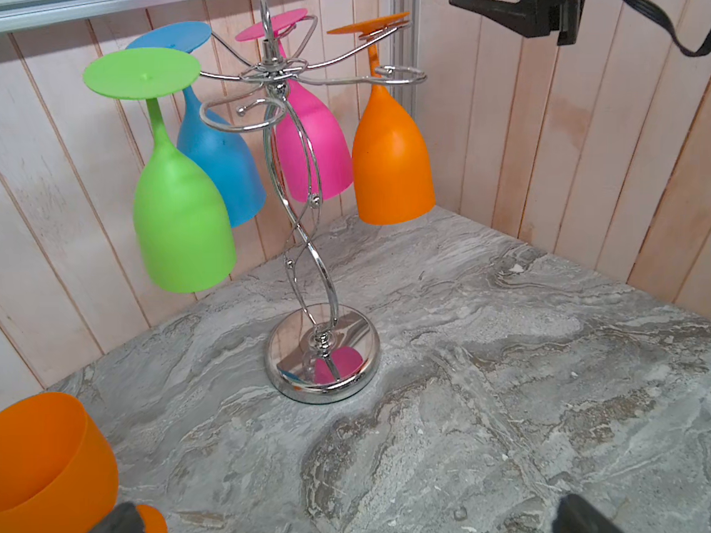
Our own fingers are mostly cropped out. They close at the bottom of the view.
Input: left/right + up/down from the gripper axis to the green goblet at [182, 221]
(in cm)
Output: left by 12.9 / down by 2.4
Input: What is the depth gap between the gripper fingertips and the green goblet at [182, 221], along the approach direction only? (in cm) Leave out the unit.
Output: 26.3
